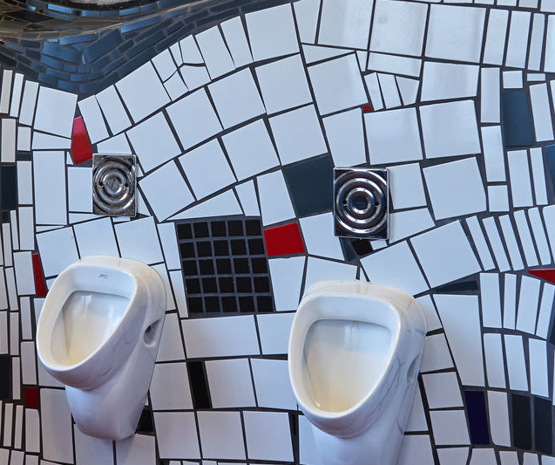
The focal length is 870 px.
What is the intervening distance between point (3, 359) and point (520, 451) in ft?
5.88

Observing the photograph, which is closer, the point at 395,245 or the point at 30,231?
the point at 395,245

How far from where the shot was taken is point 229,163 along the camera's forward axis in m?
2.58

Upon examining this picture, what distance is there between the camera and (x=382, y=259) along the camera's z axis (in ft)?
7.86

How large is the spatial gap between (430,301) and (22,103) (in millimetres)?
1493

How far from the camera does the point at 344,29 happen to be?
2360mm

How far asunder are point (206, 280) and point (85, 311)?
0.42 m

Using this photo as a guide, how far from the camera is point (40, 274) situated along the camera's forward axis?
9.70ft

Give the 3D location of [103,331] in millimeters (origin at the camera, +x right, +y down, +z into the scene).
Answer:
(-551, 312, 2750)

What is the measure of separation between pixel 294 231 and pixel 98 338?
737 millimetres

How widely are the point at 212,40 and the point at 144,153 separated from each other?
0.41 metres

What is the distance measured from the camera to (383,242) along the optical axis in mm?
2386

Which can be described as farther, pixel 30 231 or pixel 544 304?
pixel 30 231

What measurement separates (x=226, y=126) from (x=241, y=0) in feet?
1.17

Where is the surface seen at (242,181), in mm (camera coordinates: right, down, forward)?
(-102, -147, 2567)

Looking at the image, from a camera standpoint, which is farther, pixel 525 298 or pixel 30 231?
pixel 30 231

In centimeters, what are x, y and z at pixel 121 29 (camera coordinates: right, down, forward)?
(-48, -62, 270)

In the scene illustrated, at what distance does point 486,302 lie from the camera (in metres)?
2.28

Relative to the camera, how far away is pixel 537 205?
2163 mm

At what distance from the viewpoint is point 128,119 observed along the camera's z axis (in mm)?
2714

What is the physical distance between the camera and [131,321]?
102 inches
